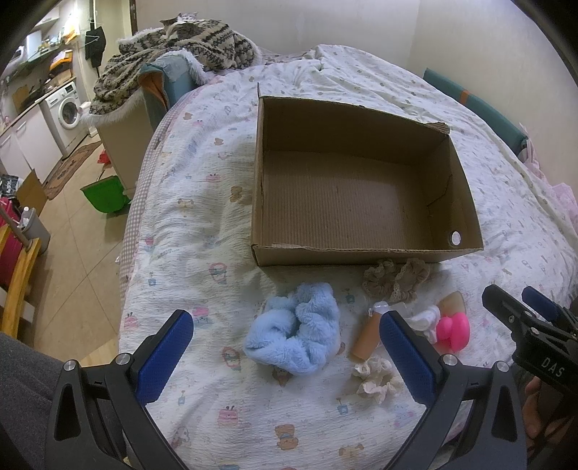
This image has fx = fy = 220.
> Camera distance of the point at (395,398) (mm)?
About 167 millimetres
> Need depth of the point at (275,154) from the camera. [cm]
About 31.4 centimetres
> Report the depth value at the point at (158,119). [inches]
About 16.6 inches
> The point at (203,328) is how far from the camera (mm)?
About 215 millimetres
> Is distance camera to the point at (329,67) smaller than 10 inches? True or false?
False
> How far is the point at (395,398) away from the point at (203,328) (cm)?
About 21.6 centimetres
